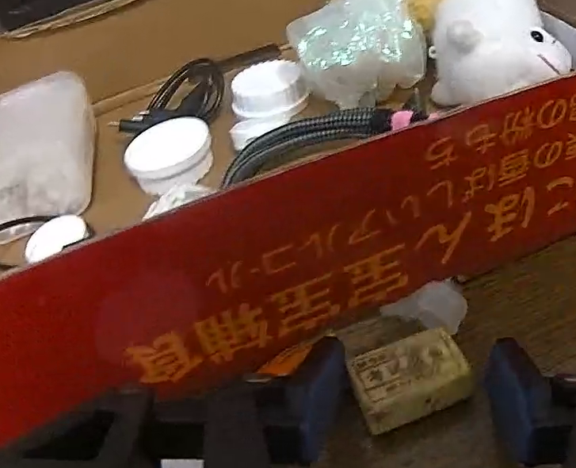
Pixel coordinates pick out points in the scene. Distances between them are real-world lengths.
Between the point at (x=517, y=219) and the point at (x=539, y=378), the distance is 0.083 m.
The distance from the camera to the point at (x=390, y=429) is 0.158 m.
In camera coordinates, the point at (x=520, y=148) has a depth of 0.154 m.
